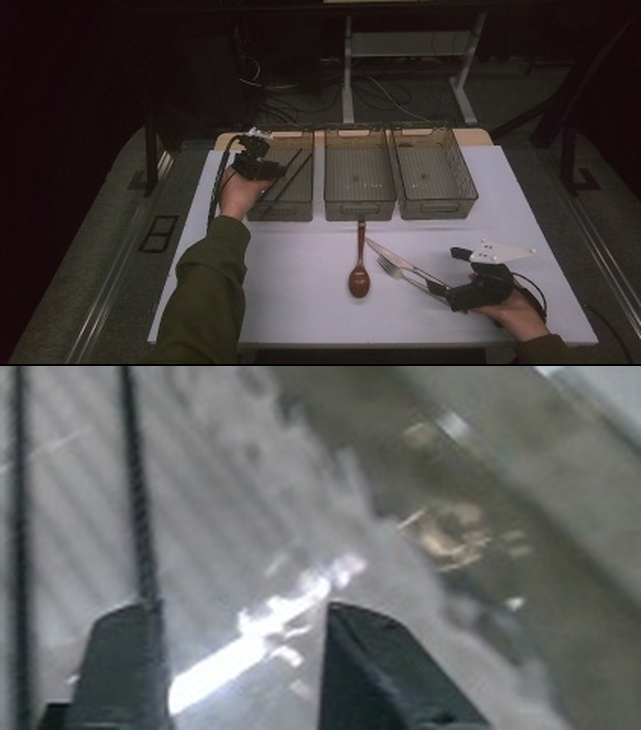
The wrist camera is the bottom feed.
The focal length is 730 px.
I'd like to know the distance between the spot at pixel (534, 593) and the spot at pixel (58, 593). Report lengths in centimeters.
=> 12.5 cm
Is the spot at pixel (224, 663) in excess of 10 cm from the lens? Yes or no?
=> yes
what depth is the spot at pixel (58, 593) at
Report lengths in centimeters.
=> 19.5 cm
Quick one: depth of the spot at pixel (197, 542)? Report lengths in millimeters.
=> 212 mm
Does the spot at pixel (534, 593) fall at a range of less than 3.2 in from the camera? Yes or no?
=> no
